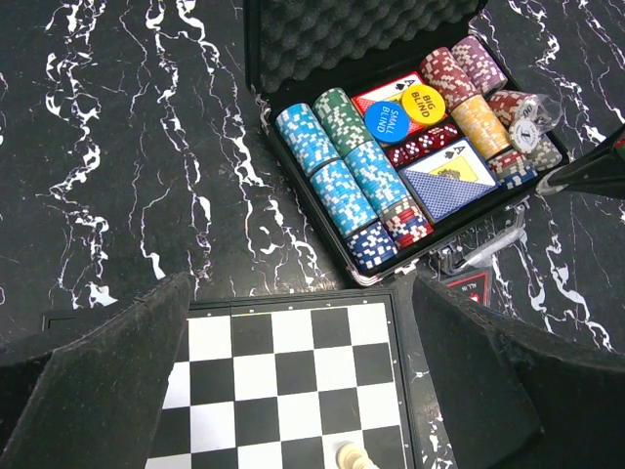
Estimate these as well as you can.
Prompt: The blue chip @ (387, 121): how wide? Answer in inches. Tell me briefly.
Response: Approximately 1.9 in.

